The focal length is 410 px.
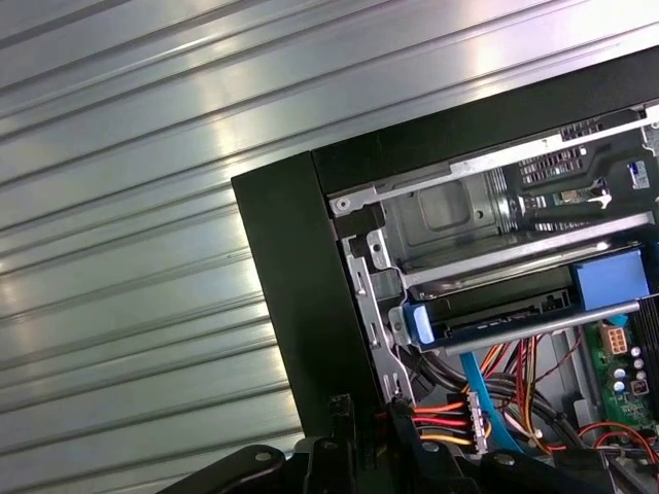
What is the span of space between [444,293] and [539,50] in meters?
0.246

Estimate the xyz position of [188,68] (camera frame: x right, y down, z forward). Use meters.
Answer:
(-0.118, -0.154, 0.340)

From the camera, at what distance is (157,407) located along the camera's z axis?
361 millimetres

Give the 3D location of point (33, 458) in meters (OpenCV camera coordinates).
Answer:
(-0.275, 0.192, 0.375)

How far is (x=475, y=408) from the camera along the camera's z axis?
170mm

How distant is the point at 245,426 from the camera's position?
35.4 centimetres

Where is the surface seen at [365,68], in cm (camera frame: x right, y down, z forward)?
(2.9, -14.8, 32.6)

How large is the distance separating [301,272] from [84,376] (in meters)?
0.308

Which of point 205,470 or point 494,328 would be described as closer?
point 205,470

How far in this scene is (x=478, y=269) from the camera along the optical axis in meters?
0.181

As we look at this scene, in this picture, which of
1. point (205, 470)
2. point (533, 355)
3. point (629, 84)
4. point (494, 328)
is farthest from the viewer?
point (533, 355)

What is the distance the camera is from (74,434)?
0.370 meters

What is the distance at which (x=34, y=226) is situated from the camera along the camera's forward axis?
0.362 m

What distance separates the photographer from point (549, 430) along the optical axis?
28.9cm

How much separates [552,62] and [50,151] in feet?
1.394

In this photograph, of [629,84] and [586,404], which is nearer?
[629,84]

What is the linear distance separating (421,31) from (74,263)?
355mm

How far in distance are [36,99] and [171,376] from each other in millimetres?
271

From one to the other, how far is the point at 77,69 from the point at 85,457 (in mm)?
347

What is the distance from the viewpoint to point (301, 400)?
0.558ft

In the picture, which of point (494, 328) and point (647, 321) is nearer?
point (494, 328)

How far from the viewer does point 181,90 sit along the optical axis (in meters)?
0.342

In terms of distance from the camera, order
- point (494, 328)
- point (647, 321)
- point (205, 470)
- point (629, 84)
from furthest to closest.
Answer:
1. point (647, 321)
2. point (494, 328)
3. point (629, 84)
4. point (205, 470)
